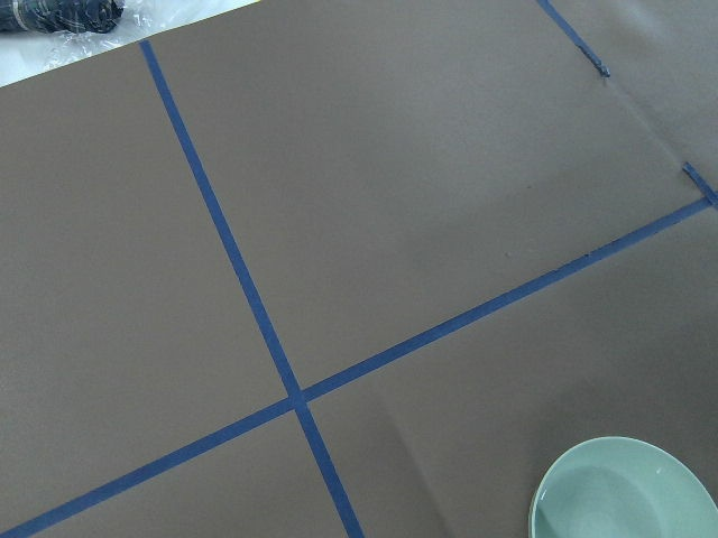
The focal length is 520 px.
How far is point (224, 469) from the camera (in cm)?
36.5
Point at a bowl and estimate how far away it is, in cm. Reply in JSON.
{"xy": [614, 487], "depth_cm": 35.9}
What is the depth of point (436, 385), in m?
0.390
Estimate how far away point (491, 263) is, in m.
0.429
